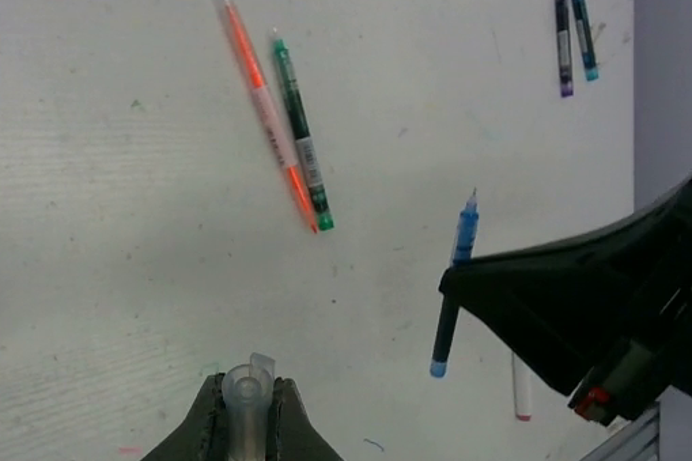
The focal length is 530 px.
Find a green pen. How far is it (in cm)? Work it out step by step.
Position in the image: (286, 71)
Opposite edges: (274, 29), (326, 229)
Size in pixels = √((326 - 274)² + (229 - 29)²) = 207 px
Actual size ≈ 12.2 cm
Distance = focal length · actual size / size in pixels = 530 · 12.2 / 207 = 31.2 cm
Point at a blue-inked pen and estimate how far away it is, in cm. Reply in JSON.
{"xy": [466, 230], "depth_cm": 26.6}
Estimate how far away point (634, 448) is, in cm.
66.0
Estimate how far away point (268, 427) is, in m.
0.104
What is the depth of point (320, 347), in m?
0.352
